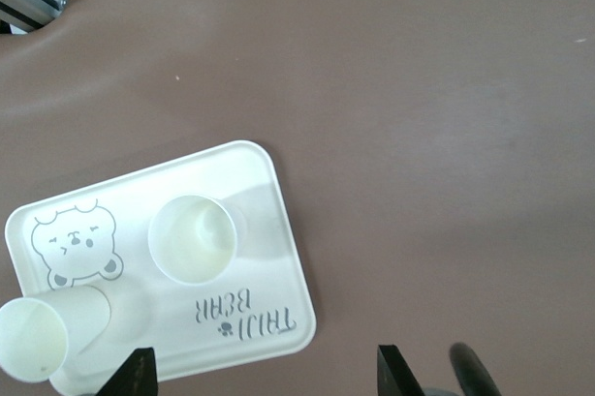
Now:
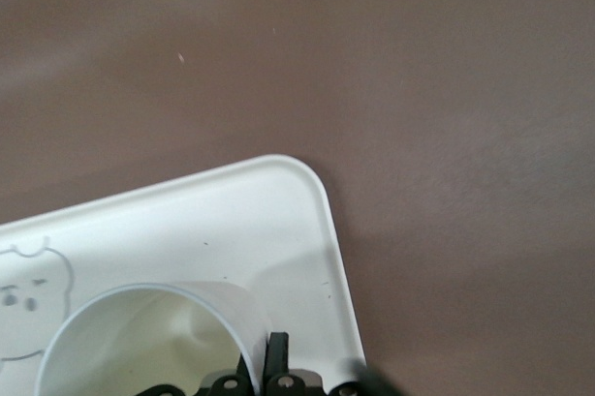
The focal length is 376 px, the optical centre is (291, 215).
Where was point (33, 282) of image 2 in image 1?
[90, 228]
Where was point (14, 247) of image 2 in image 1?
[75, 206]
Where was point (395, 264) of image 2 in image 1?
[317, 205]
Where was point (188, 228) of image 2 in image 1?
[188, 188]
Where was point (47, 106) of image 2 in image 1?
[91, 112]
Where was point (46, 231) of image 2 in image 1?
[96, 195]
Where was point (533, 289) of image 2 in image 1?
[399, 216]
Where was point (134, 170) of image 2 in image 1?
[151, 153]
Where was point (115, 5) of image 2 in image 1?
[132, 43]
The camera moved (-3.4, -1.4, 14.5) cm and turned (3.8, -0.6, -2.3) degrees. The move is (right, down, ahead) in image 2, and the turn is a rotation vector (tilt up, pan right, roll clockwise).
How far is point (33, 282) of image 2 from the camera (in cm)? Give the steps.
Match in image 1: (90, 228)
Lens distortion: small
Without the rotation = (90, 228) rotated by (-3.8, 0.6, 2.3) degrees = (93, 245)
Shift in x = 93 - 33 = 60 px
Pixels from centre = 93 - 291 = -198 px
Depth = (focal length * move right - pixels from centre * move ahead) / shift = (376 * (-3.4) - (-198) * 14.5) / 60 = (-1278.4 - (-2871)) / 60 = 1592.6 / 60 = 26.5 cm
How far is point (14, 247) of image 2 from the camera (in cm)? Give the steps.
Match in image 1: (75, 206)
Lens distortion: small
Without the rotation = (75, 206) rotated by (-3.8, 0.6, 2.3) degrees = (80, 222)
Shift in x = 80 - 14 = 66 px
Pixels from centre = 80 - 291 = -211 px
Depth = (focal length * move right - pixels from centre * move ahead) / shift = (376 * (-3.4) - (-211) * 14.5) / 66 = (-1278.4 - (-3059.5)) / 66 = 1781.1 / 66 = 27.0 cm
